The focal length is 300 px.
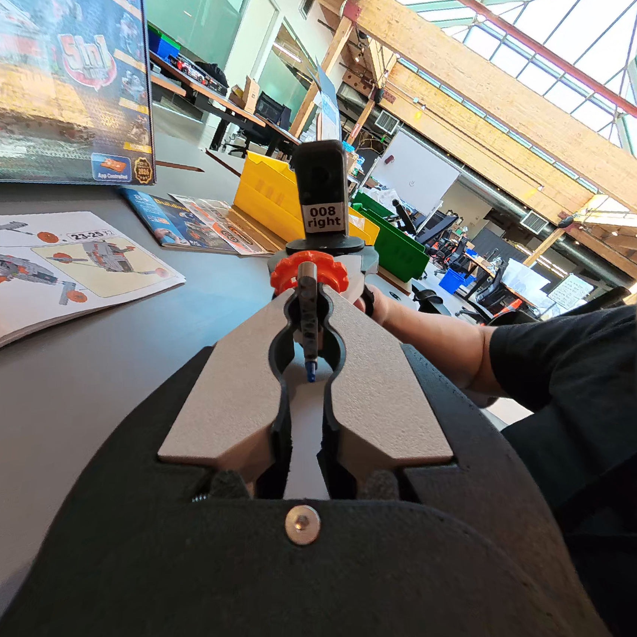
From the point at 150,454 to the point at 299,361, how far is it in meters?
0.253

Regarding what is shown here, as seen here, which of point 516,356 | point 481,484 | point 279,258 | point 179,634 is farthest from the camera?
point 516,356

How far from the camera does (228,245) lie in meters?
0.435

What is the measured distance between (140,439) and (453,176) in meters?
4.187

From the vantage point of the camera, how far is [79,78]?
277mm

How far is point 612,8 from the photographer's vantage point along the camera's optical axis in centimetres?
456.1

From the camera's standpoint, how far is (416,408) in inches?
2.98

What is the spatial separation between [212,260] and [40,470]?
0.933ft

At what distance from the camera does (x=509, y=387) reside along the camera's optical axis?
40.0 cm

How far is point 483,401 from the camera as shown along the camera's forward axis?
47.3 centimetres

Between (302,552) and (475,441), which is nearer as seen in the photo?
(302,552)

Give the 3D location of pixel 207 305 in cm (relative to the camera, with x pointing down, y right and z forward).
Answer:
(-1.5, -11.3, 30.4)

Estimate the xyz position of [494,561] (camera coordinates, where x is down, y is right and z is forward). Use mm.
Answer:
(37, 27, 47)

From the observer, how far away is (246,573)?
0.149 feet

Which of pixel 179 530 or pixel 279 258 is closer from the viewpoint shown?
pixel 179 530

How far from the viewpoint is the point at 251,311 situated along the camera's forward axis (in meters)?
0.340

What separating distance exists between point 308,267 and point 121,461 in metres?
0.089

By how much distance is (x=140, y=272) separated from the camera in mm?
283

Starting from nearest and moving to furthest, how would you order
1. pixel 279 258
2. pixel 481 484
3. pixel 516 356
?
pixel 481 484
pixel 279 258
pixel 516 356

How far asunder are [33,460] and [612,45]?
7.948m

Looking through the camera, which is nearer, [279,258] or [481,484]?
[481,484]

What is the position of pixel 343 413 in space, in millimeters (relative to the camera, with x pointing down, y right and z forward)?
(23, 6, 74)

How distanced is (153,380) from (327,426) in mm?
177
